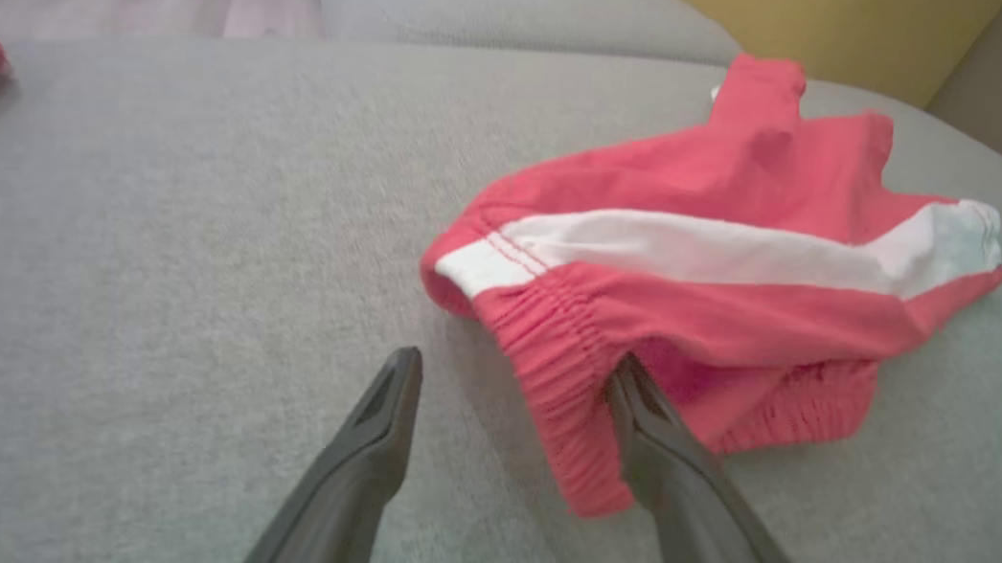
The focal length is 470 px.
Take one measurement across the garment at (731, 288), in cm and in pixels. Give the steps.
Real span ~ 12.2 cm
Endpoints: (654, 138), (809, 441)
Span in the image = sqrt((809 - 654)**2 + (441 - 138)**2) = 340 px
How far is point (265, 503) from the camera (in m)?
0.118
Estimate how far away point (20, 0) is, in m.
1.191
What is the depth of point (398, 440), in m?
0.083
